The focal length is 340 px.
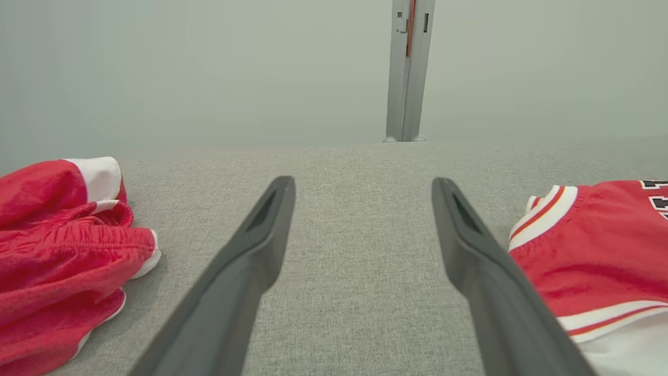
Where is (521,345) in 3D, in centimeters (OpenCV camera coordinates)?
(3.4, 2.9, 6.1)

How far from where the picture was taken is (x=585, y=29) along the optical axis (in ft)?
2.098

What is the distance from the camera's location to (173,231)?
29.9 cm

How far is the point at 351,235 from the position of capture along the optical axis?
0.934 feet

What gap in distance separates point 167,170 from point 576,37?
786 millimetres

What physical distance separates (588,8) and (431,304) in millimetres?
729

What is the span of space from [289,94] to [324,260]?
1.659 feet

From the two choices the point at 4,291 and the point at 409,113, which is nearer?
the point at 4,291

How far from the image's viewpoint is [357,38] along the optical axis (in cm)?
64.2

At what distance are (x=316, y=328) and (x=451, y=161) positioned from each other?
0.259m

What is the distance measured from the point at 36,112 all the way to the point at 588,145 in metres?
0.995

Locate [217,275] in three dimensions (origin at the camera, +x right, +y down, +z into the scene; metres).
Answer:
(-0.024, 0.018, 0.073)

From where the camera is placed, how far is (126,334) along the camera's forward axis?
22.0 centimetres

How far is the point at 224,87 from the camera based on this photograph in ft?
2.237

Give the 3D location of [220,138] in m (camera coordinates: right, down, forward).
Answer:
(-0.246, -0.107, 0.742)

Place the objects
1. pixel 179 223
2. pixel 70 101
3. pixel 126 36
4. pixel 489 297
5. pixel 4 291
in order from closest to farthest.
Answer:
pixel 489 297, pixel 4 291, pixel 179 223, pixel 126 36, pixel 70 101

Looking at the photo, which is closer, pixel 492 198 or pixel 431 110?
pixel 492 198

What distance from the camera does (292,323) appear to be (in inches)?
8.73

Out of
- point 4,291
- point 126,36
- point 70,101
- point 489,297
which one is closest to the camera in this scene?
point 489,297

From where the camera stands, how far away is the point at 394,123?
2.430 feet

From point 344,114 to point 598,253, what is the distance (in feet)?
1.874

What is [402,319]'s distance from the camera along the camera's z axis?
0.221m

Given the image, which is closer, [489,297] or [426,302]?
[489,297]
